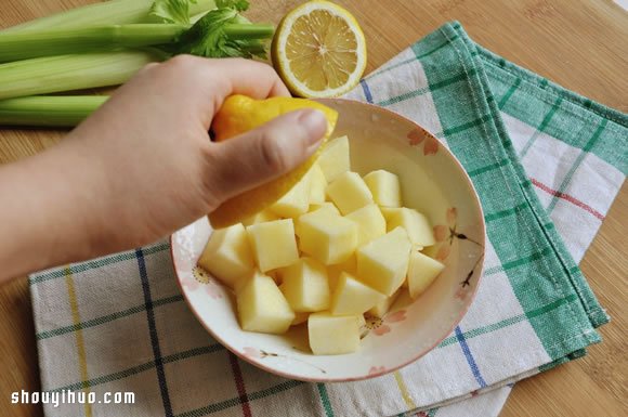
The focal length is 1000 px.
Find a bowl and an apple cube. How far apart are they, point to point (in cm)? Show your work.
Bowl: at (405, 315), depth ≈ 57.1 cm
Apple cube: at (384, 261), depth ≈ 54.3 cm
Gap in the image plane ≈ 3.5 cm
Depth gap = 57.1 - 54.3 = 2.8 cm
Total distance = √(gap in the image plane² + depth gap²) = √(3.5² + 2.8²) = 4.5 cm
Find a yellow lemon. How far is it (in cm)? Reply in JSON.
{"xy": [246, 121], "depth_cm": 49.8}
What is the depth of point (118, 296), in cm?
59.6
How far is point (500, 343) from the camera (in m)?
0.59
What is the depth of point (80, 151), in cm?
46.6
